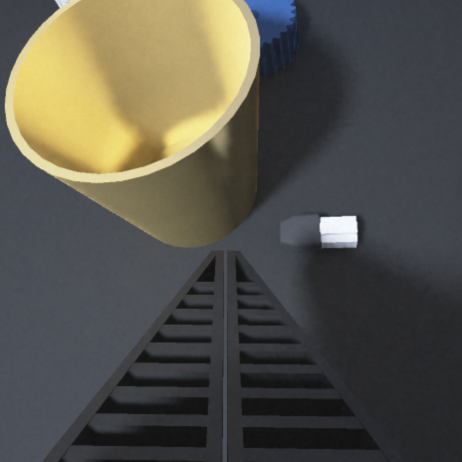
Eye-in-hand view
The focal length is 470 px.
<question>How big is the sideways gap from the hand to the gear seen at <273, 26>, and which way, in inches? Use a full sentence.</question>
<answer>Lining my fingers up with the gear seen at <273, 26> takes a sideways move of 0.9 in to the right.</answer>
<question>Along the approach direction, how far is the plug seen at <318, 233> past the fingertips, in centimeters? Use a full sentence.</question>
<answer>Only counting the approach direction, the plug seen at <318, 233> is forward of the fingertip plane by 6.2 cm.</answer>
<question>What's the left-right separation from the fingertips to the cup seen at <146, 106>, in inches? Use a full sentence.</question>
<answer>The lateral move that lines the hand up with the cup seen at <146, 106> is 1.5 in to the left.</answer>
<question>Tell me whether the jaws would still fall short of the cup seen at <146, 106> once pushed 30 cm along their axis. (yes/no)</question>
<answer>No.</answer>
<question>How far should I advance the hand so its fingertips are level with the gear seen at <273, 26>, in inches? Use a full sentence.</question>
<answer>Along the gripper's pointing direction, the gear seen at <273, 26> lies ahead of the fingertips by 5.5 in.</answer>
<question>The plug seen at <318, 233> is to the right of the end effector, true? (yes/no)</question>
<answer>Yes.</answer>
